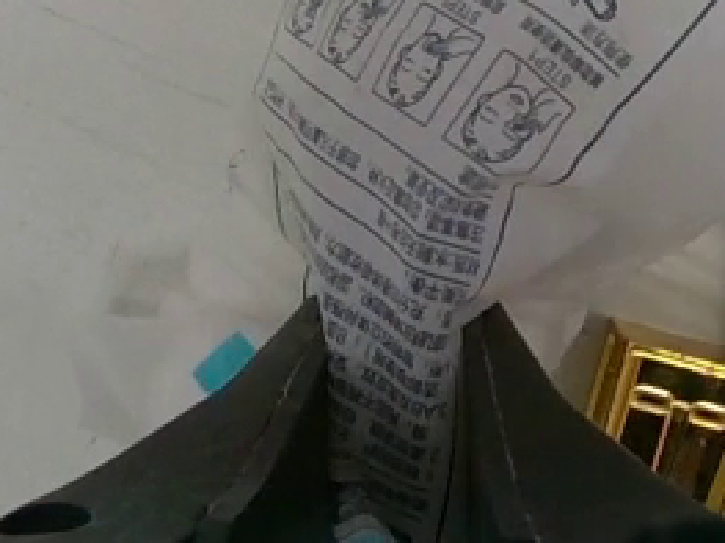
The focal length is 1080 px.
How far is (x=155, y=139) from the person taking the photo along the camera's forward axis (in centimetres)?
18.9

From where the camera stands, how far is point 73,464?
0.198m

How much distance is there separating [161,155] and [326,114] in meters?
0.062

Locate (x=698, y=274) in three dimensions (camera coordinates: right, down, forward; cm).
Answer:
(5.7, 0.0, 18.0)

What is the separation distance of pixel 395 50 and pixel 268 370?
1.67 inches

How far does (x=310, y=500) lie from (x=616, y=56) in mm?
61

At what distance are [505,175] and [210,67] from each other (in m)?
0.077

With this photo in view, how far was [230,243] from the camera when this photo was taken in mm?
190

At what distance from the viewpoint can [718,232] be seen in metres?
0.179

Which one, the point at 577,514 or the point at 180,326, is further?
the point at 180,326

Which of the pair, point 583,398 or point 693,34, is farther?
point 583,398

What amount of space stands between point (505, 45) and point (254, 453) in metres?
0.060

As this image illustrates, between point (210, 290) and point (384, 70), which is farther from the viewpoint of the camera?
point (210, 290)

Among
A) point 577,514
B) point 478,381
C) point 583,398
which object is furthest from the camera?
point 583,398

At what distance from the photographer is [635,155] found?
12.8cm

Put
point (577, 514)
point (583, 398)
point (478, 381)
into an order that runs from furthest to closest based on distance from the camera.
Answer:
point (583, 398) → point (478, 381) → point (577, 514)

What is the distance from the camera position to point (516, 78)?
12.6cm

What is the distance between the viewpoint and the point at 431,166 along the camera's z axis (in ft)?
0.422

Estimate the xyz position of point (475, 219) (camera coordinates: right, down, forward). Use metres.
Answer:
(0.014, -0.006, 0.128)

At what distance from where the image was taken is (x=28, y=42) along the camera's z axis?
190 mm

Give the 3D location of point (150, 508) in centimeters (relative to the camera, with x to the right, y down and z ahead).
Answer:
(-1.5, 1.7, 8.1)

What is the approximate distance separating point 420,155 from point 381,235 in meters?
0.011

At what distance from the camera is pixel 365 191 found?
13.3 cm
